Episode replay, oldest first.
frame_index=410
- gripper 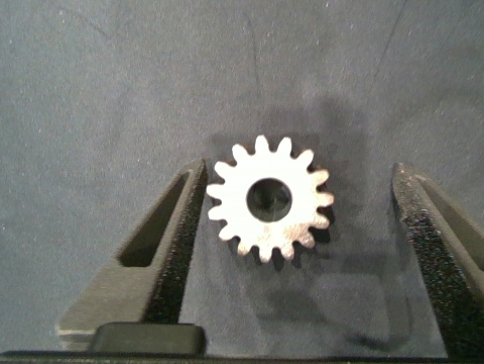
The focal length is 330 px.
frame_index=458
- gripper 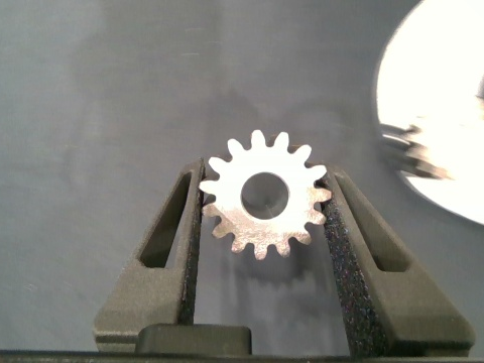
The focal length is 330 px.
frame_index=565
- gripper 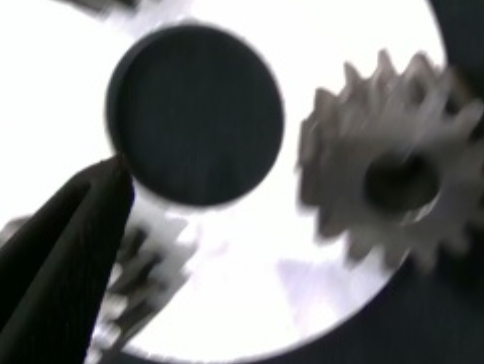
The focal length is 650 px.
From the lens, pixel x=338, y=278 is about 177 mm away.
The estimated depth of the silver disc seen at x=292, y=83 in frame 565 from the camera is 174 mm.
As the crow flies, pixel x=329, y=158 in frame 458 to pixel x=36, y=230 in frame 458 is 176 mm.
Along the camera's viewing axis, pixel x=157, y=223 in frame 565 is 185 mm out.
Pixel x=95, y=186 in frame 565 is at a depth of 113 mm.
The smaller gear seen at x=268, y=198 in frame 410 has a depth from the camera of 126 mm.
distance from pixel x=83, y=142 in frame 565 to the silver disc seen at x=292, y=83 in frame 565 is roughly 60 mm
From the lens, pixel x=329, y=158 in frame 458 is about 193 mm away.
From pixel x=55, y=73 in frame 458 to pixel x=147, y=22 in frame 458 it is 60 mm.
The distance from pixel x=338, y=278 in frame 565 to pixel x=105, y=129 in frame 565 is 76 mm.
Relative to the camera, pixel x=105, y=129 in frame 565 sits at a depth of 186 mm.
